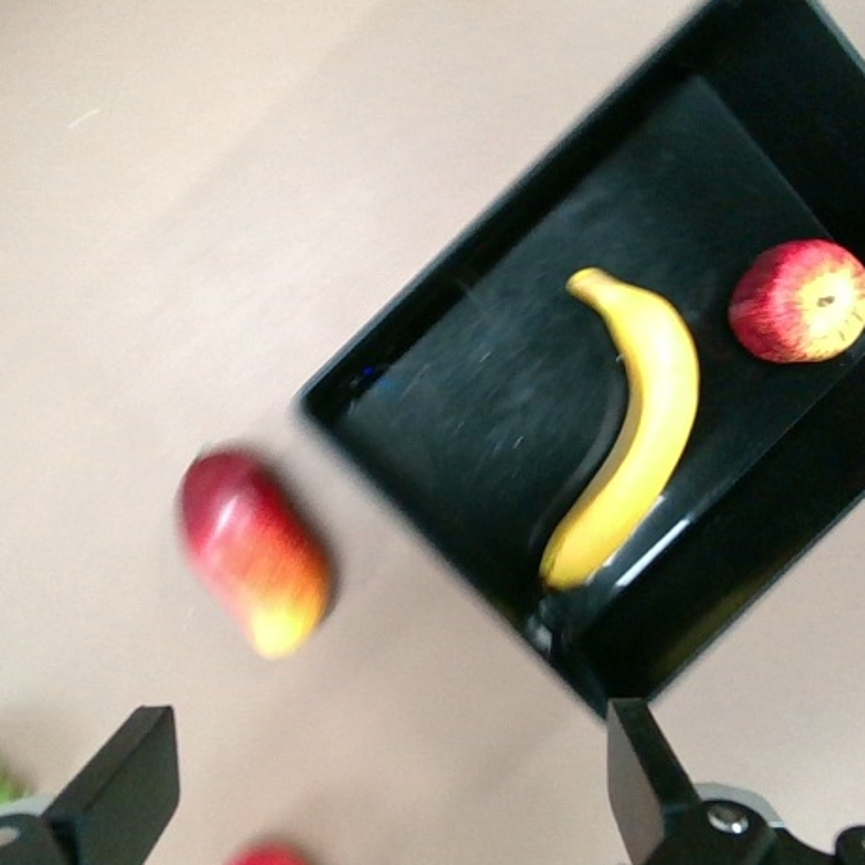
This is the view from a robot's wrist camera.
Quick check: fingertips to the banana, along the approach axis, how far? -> 9.8 inches.
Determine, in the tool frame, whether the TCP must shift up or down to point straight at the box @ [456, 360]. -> Up.
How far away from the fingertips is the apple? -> 13.5 inches.
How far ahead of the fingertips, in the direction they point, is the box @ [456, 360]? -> 11.5 inches.
